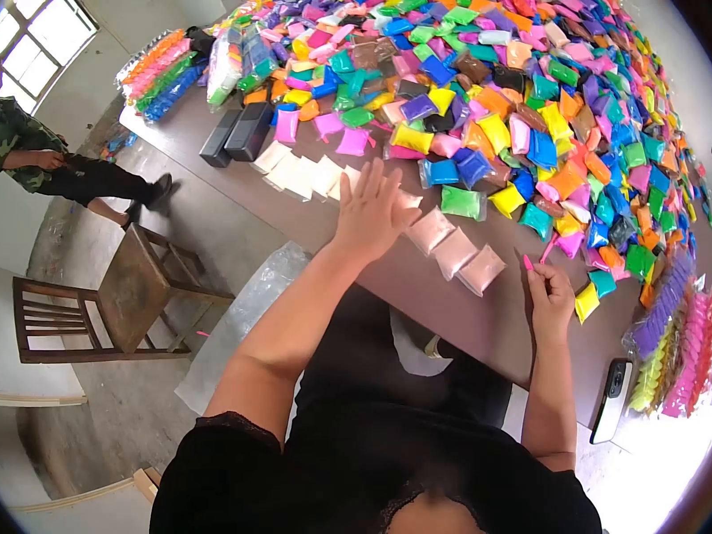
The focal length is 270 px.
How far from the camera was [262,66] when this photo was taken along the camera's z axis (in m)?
0.48

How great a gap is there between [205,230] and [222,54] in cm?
92.9

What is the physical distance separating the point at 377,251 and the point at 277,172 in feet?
0.81

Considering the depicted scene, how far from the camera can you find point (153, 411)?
3.321 ft

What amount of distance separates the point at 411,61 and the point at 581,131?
13.60 inches

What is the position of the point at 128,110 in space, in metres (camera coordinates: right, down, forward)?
(-0.880, -0.605, 0.649)

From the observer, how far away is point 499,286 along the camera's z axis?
382mm

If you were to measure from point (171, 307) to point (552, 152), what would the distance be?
1.55 metres

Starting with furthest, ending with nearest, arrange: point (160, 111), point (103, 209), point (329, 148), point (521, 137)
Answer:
point (103, 209) → point (160, 111) → point (329, 148) → point (521, 137)

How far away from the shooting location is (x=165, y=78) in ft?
1.78

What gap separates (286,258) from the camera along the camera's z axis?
38.14 inches

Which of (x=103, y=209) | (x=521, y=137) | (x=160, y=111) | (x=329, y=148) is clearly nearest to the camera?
(x=521, y=137)

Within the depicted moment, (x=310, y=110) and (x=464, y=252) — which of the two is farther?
(x=310, y=110)

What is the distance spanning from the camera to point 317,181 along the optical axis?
1.475ft

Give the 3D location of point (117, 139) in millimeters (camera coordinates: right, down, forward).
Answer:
(-1992, -1067, 1448)

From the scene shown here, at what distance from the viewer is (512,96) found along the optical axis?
36.0 centimetres

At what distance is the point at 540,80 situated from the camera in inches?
12.19

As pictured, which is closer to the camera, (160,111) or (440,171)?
(440,171)

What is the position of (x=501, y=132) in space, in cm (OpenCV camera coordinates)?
(25.0, -22.3, 37.5)

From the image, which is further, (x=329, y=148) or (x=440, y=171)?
(x=329, y=148)

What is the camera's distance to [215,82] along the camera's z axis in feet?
1.62

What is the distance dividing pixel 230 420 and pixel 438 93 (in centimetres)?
56.9

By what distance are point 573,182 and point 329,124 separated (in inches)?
18.02
